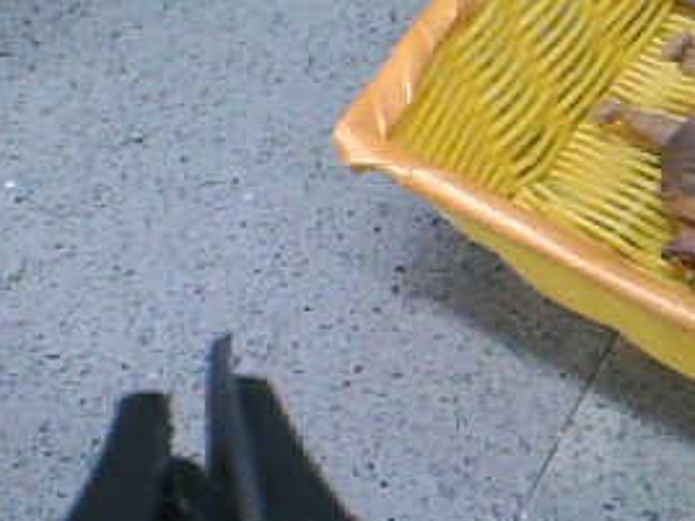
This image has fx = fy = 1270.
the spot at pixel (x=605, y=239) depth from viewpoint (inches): 15.7
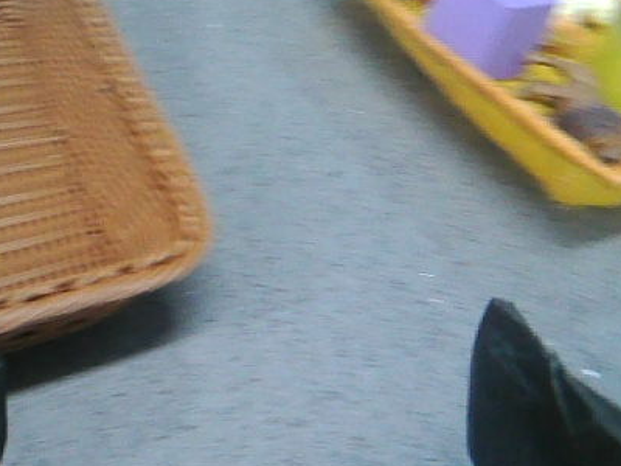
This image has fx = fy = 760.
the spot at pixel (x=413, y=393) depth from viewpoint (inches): 14.1
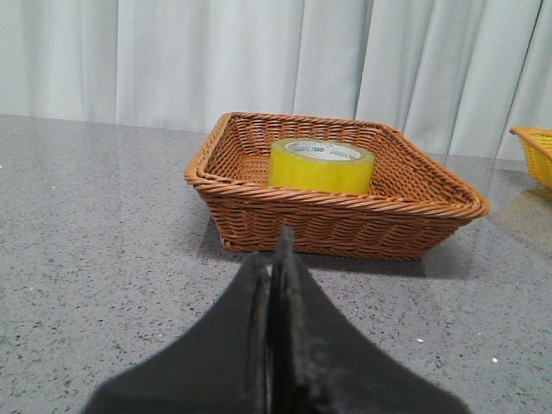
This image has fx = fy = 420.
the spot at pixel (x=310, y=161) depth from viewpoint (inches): 16.0
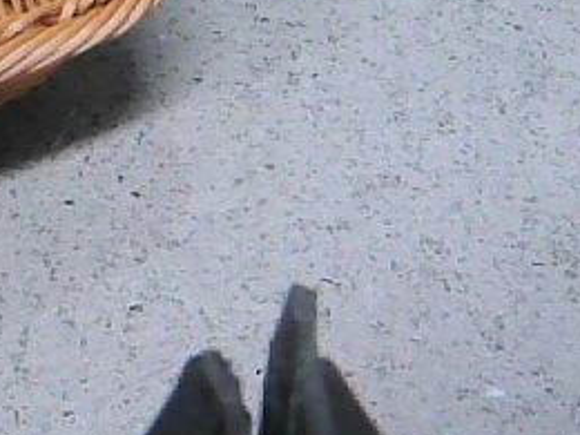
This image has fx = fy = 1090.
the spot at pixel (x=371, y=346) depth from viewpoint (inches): 12.0
